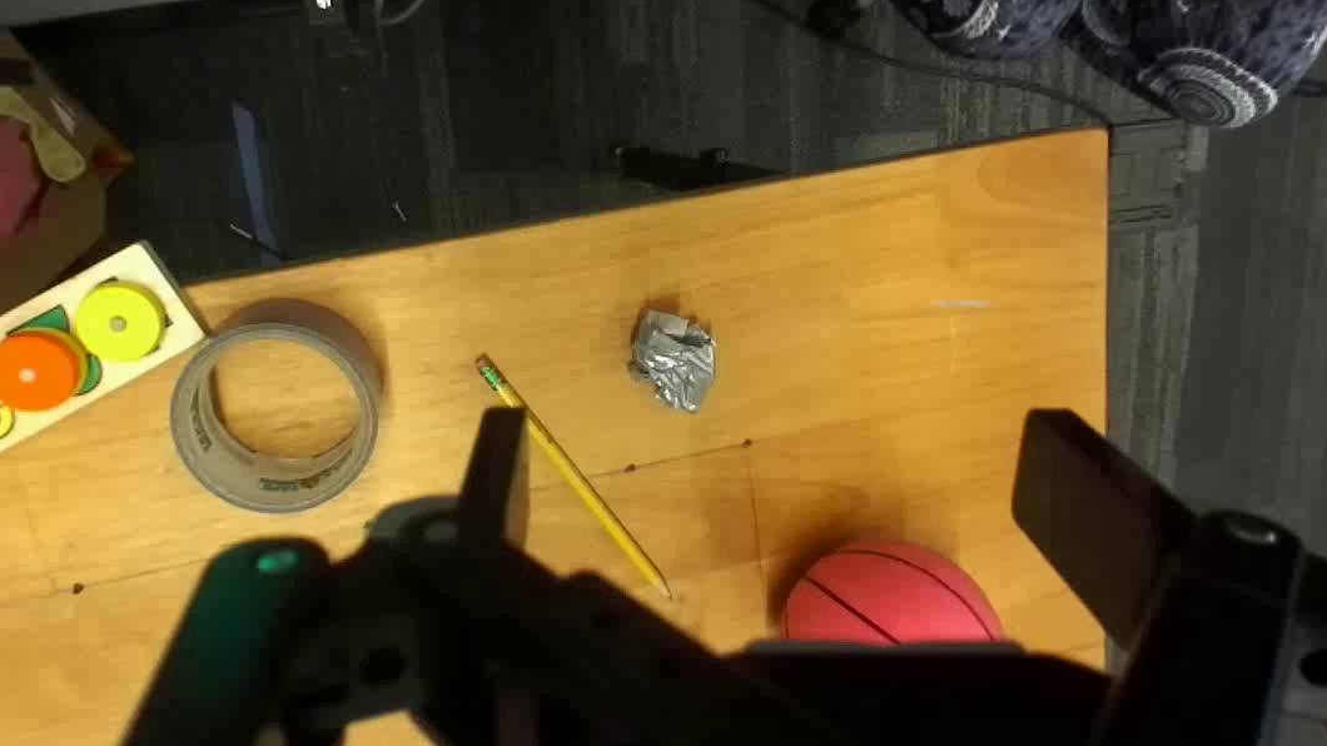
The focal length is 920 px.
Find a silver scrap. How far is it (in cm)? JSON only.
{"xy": [675, 347], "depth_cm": 47.5}
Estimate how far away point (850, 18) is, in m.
1.403
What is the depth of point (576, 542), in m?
0.514
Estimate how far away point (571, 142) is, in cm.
140.6
